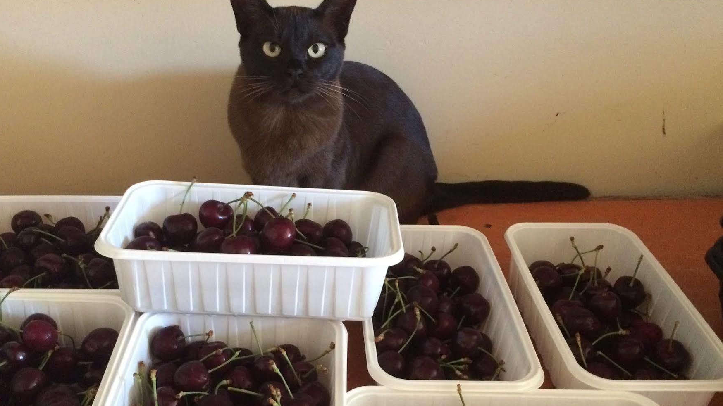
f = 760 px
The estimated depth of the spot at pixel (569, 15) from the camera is 755 mm.
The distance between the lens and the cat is 682 mm.
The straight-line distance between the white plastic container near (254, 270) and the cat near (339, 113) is 197 mm.
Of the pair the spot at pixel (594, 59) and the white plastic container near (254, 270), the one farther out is the spot at pixel (594, 59).
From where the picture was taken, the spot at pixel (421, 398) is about 551 mm away.
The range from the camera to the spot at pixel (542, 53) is 780 mm.
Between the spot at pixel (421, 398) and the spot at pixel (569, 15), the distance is 436 mm.
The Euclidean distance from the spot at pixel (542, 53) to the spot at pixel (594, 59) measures 56 mm.
